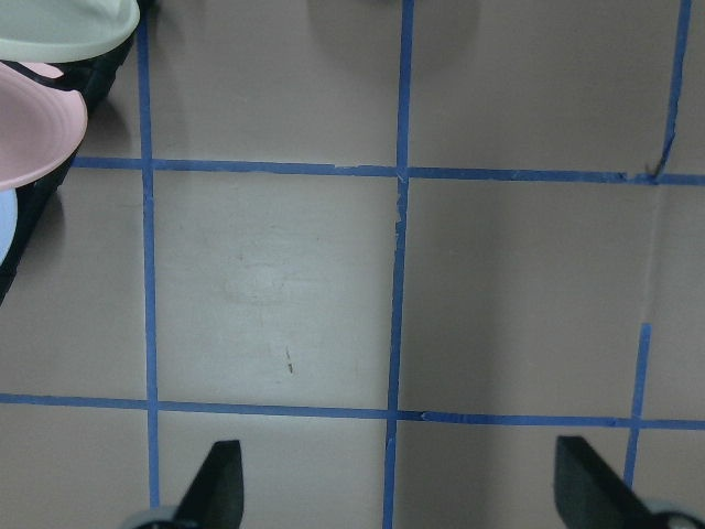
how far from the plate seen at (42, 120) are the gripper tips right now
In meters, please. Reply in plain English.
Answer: That's about 0.435 m.
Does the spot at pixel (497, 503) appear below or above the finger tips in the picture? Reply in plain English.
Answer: The spot at pixel (497, 503) appears below the finger tips in the picture.
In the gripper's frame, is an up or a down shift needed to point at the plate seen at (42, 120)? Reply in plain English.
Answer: Go up.
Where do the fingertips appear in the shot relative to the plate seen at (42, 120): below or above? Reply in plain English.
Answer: The fingertips appear below the plate seen at (42, 120) in the shot.
